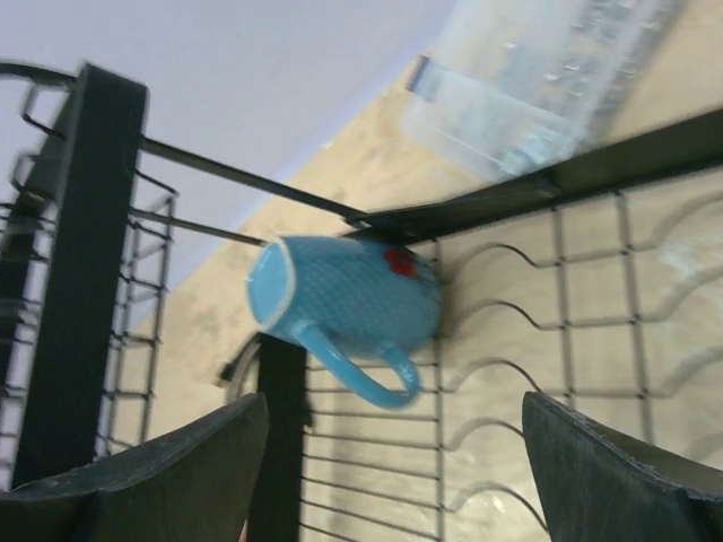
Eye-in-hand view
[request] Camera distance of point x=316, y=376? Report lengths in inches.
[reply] 18
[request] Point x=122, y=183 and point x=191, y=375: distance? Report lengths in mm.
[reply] 562
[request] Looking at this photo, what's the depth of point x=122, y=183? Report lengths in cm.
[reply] 15
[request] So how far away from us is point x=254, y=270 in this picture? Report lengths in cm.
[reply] 30
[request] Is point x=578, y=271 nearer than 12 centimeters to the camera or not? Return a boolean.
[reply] False
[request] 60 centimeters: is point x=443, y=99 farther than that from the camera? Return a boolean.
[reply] False
